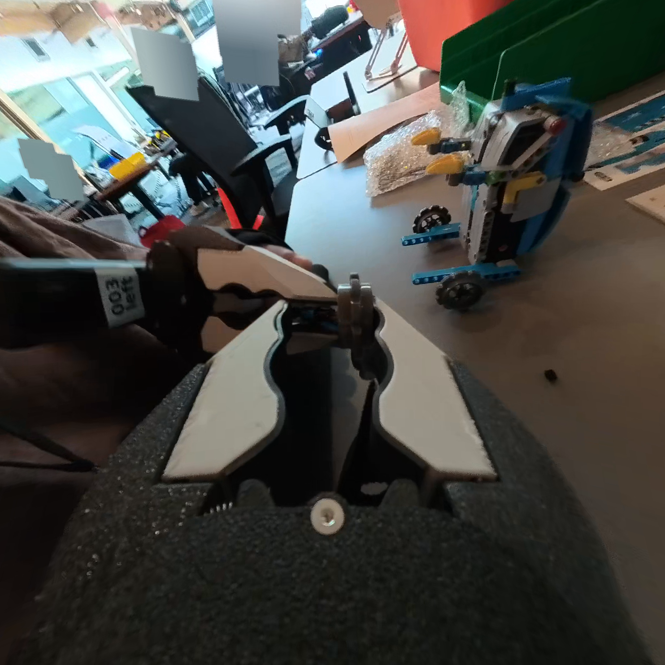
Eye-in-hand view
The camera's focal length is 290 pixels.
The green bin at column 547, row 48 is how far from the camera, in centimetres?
31.5 cm
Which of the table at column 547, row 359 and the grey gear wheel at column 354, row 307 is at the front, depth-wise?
the grey gear wheel
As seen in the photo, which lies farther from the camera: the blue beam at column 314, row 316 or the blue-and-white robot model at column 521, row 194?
the blue-and-white robot model
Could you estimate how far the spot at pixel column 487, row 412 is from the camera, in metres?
0.076 m
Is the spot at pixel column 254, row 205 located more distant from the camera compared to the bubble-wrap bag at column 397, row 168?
yes
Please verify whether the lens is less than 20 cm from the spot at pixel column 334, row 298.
yes
